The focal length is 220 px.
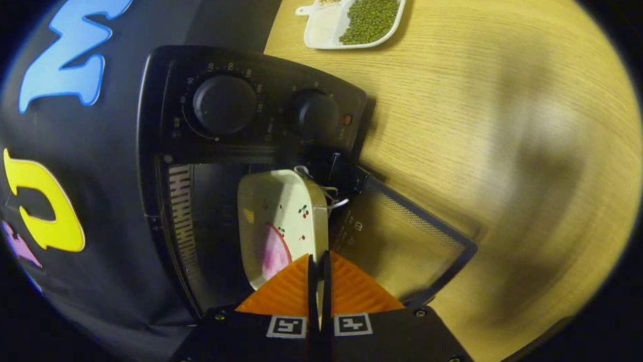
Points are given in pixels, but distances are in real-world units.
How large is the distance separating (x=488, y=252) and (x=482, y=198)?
0.052 metres

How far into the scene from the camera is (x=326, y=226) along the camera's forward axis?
0.471ft

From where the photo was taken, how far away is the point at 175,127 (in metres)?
0.100

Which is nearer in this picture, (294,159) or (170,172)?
(170,172)

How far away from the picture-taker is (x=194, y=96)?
9.6 cm

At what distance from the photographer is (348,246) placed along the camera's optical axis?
20.5cm

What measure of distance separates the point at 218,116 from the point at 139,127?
1.96 inches

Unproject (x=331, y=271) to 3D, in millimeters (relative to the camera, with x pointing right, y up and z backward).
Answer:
(6, -60, -117)

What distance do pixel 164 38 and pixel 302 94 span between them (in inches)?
13.42

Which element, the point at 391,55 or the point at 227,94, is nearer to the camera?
the point at 227,94

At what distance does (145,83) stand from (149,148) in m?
0.043

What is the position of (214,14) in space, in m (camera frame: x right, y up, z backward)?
(-0.193, 0.338, -0.247)

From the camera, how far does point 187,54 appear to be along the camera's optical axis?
81 millimetres

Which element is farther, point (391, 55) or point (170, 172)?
point (391, 55)

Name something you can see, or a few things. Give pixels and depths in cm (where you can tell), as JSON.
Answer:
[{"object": "plate", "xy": [279, 222]}, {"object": "electric oven", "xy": [259, 111], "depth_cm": 12.7}, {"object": "table", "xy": [491, 119], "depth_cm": 11.9}]

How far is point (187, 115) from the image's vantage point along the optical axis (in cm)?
10.1

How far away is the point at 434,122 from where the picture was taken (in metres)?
0.157

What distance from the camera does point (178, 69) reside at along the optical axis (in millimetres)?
83
